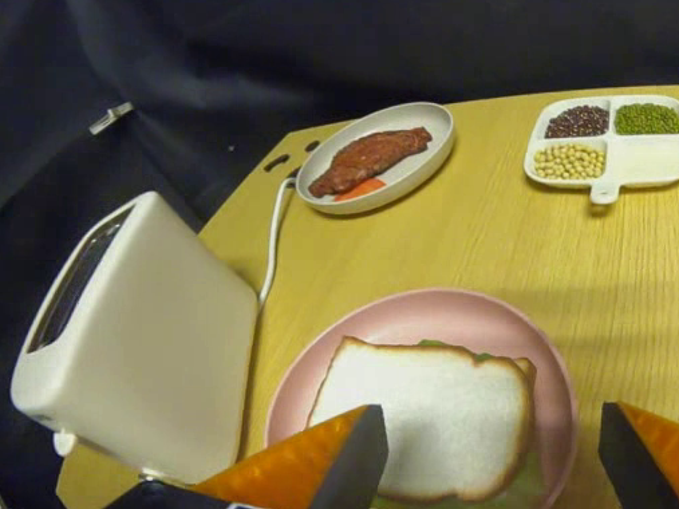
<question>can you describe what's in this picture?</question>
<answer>a robot gripper's view of a wooden table with a white toaster, a sandwich on a plate, a dish holding what looks like cooked meat, and a divided white tray of beans.</answer>
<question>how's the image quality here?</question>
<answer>a bit soft and grainy</answer>
<question>Find the depth of the pink plate at pixel 552,375. Measure in mm. Tell me briefly.</question>
<answer>The pink plate at pixel 552,375 sits about 212 mm away.</answer>
<question>Need to know how much deeper the spot at pixel 555,176 is than the spot at pixel 429,473. Measure in mm. Tell me briefly.</question>
<answer>It's 145 mm farther away.</answer>
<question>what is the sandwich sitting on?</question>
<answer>a pink plate</answer>
<question>Say which is more distant from the camera: the white toaster at pixel 143,355 or the spot at pixel 458,123. Tell me briefly.</question>
<answer>I'd go with the spot at pixel 458,123.</answer>
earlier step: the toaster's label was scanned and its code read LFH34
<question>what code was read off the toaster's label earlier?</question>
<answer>the code read from the label was LFH34.</answer>
